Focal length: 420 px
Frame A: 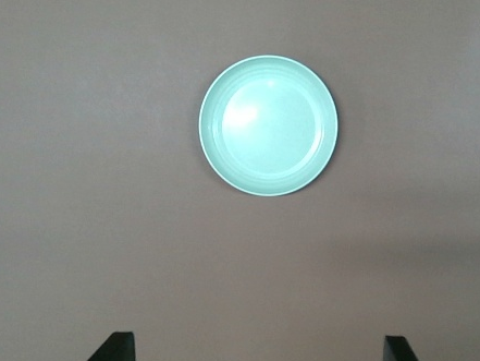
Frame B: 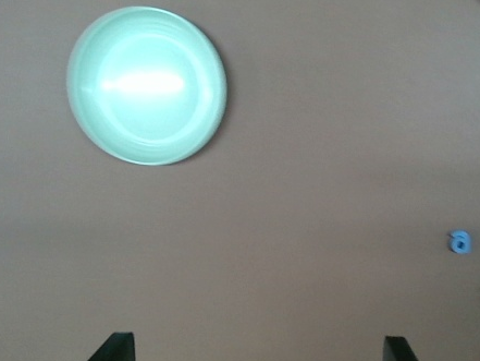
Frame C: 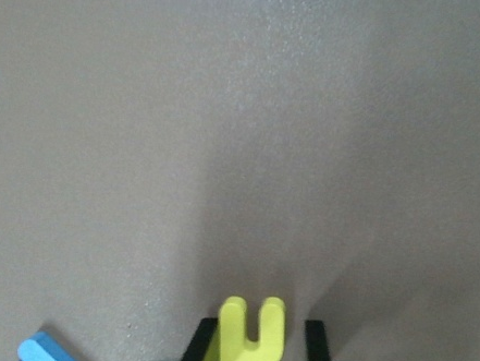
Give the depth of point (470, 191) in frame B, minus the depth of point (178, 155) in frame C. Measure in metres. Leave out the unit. 0.408
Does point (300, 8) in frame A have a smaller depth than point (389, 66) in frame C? no
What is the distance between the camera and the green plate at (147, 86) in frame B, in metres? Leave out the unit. 0.585
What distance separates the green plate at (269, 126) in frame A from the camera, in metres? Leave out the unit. 0.626
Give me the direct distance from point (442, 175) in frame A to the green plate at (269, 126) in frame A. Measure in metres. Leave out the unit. 0.272
